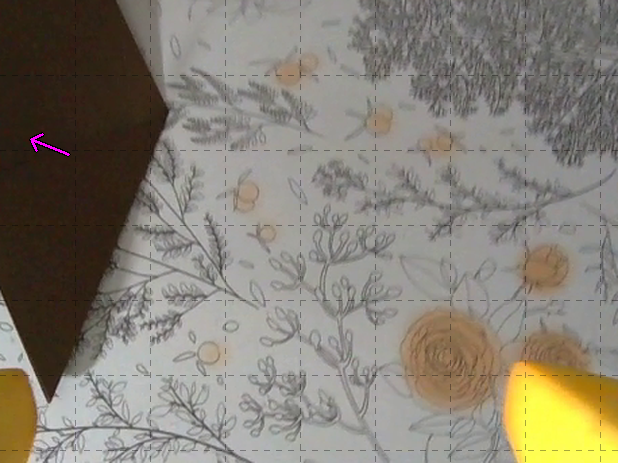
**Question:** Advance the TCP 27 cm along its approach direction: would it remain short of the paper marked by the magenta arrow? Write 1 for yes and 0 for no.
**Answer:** 0

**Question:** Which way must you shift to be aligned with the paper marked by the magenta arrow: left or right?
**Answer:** left

